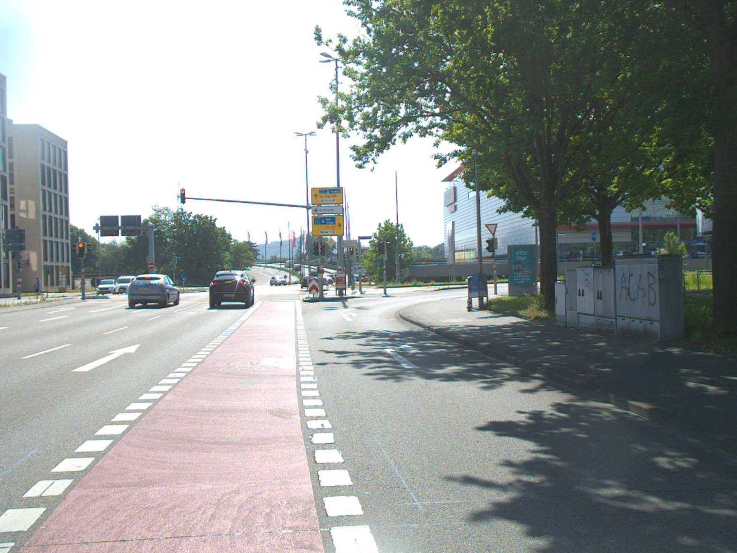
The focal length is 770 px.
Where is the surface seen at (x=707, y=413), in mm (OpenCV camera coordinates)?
(3483, 1337, 7715)

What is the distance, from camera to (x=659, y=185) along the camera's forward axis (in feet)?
117

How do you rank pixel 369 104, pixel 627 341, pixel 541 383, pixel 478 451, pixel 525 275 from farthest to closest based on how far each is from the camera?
pixel 525 275 → pixel 369 104 → pixel 627 341 → pixel 541 383 → pixel 478 451

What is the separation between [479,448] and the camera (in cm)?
668

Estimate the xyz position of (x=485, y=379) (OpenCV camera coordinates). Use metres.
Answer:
(1.71, 1.43, 11.11)

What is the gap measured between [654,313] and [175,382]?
910 cm

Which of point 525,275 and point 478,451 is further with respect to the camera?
point 525,275

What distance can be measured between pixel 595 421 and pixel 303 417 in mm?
3095

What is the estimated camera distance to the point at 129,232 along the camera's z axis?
71.6 meters

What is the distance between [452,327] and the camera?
21.0 m

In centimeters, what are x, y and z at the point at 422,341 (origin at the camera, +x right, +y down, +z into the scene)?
(128, 146, 1796)

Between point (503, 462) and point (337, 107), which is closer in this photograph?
point (503, 462)

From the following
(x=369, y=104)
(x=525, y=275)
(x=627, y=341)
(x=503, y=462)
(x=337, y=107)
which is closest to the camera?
(x=503, y=462)

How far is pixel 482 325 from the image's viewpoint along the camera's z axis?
21.2m

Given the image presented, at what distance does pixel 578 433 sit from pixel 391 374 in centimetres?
482

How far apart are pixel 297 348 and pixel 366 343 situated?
1858 millimetres

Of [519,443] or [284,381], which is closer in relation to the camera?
[519,443]

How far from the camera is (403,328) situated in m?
22.0

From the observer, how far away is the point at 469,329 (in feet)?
66.3

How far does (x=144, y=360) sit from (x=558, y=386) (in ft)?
24.6

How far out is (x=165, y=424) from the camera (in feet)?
26.1

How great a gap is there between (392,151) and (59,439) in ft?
67.2

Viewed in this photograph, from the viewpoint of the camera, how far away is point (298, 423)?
7966mm
